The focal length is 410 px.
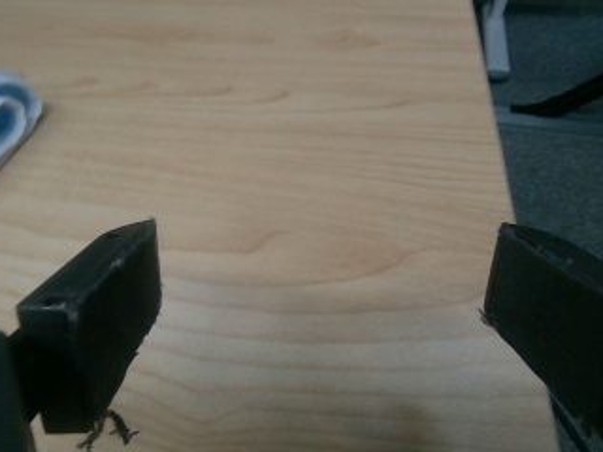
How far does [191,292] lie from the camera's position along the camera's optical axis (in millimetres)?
150

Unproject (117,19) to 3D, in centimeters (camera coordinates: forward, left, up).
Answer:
(29.0, 13.4, 15.0)

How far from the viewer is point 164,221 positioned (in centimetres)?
17.1

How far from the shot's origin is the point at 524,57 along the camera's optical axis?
1.424 m

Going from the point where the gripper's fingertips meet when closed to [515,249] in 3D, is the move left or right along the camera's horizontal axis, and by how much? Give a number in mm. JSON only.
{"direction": "right", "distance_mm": 40}

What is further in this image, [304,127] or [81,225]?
[304,127]

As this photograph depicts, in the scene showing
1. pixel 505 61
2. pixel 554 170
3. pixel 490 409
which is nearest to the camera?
pixel 490 409

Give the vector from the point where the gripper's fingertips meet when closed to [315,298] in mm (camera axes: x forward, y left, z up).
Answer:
(37, -2, -20)

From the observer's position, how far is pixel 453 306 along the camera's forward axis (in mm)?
147

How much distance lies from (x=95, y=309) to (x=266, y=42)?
0.239m

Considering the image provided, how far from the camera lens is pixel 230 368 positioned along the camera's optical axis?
13.3cm

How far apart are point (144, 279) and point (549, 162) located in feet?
4.111

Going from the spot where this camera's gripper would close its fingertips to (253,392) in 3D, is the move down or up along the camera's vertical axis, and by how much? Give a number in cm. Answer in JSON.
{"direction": "down", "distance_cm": 4.6}

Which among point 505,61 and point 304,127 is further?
point 505,61

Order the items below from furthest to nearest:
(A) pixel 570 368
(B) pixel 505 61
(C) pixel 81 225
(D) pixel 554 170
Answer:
1. (B) pixel 505 61
2. (D) pixel 554 170
3. (C) pixel 81 225
4. (A) pixel 570 368

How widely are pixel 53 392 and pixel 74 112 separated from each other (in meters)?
0.200

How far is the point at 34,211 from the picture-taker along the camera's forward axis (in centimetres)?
17.5

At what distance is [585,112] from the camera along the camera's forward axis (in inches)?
48.89

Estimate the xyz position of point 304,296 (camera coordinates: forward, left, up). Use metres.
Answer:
(0.150, -0.001, -0.026)

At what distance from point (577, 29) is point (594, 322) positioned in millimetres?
1902

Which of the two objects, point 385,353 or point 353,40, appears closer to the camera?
point 385,353

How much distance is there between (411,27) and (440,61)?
0.144 feet

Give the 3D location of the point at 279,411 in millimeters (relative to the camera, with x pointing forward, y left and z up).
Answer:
(125, 7, -57)

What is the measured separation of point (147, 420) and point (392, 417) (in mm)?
74

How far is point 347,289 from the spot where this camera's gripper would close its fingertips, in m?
0.044

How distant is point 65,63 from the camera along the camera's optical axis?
0.832 feet

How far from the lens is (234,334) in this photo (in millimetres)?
140
